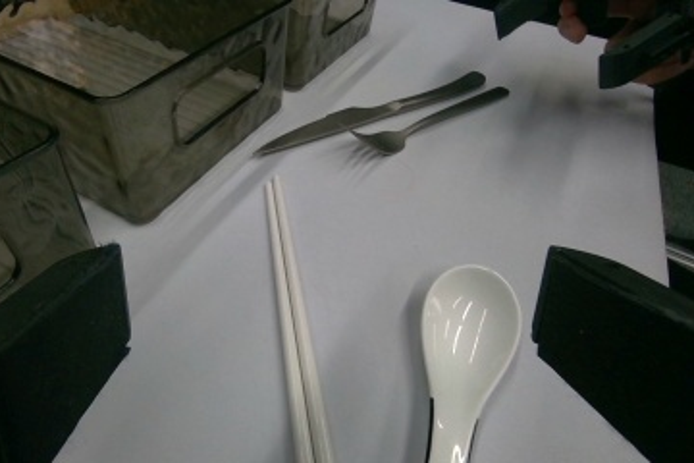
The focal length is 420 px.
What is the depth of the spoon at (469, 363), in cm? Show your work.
Actual size ~ 3.7 cm
Endpoints: (425, 363), (509, 363)
Size in pixels = 509 - 425 = 84 px
Distance from the camera = focal length * actual size / size in pixels = 420 * 3.7 / 84 = 18.5 cm
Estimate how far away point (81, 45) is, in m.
0.350
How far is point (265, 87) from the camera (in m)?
0.275
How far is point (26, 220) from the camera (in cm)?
15.6
